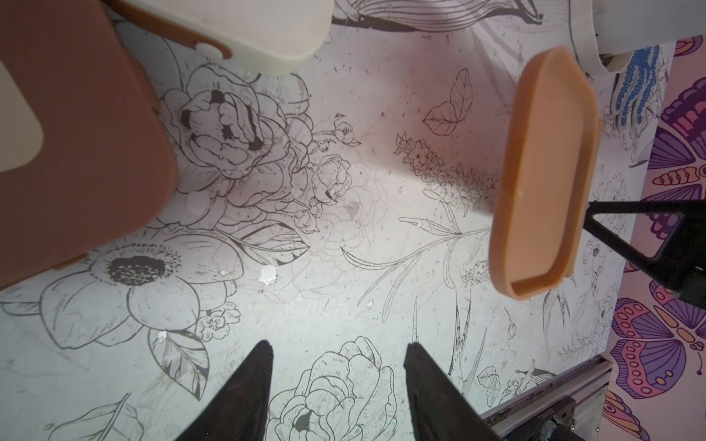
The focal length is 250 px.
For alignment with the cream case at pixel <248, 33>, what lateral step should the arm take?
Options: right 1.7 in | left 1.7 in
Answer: left 1.7 in
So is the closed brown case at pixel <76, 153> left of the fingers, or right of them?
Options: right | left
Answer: left
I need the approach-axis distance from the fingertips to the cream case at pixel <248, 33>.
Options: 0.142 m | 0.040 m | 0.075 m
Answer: 0.075 m
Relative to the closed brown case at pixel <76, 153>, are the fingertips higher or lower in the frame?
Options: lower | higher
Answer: lower
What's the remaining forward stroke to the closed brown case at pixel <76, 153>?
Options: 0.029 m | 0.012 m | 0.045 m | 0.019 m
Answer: 0.029 m
